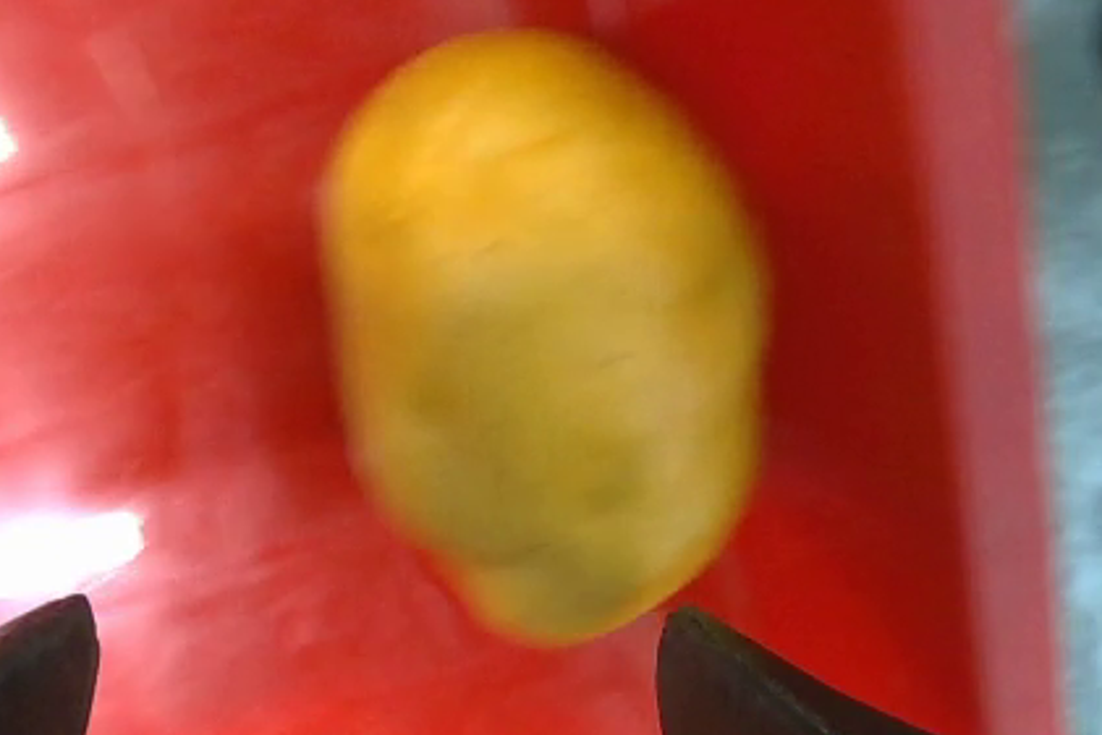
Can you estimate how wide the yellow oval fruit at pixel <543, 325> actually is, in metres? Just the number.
0.064
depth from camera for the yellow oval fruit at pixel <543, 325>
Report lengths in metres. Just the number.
0.135
